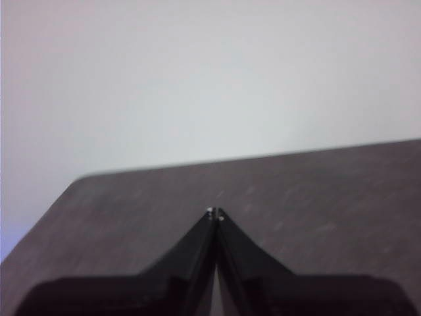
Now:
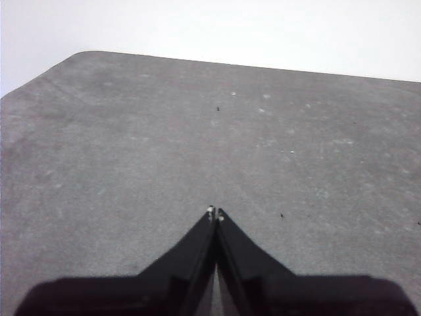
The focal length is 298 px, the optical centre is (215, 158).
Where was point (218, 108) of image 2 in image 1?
hidden
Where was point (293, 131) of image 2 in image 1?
[279, 226]
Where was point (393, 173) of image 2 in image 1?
[375, 256]
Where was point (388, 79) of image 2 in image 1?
[356, 146]
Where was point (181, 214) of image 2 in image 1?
out of view
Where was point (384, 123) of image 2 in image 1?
[359, 198]
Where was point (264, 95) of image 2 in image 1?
[247, 191]
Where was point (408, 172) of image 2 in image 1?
[389, 251]
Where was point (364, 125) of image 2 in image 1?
[341, 205]
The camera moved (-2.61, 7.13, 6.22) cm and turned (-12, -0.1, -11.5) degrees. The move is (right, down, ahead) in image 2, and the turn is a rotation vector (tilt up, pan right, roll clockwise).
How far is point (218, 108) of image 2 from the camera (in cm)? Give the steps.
In image 1: hidden, so can't triangulate
Depth: about 51.4 cm
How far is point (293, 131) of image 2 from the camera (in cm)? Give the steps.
In image 1: (279, 226)
Lens distortion: small
With the camera's turn undone = (279, 226) rotated by (12, 0.1, 11.5) degrees = (269, 174)
Disparity in y = 174 - 131 = 43 px
Pixels from centre = 174 - 158 = 16 px
Depth = (focal length * move down - pixels from centre * move ahead) / disparity = (298 * 7.13 - 16 * 6.22) / 43 = (2124.74 - 99.52) / 43 = 2025.22 / 43 = 47.1 cm
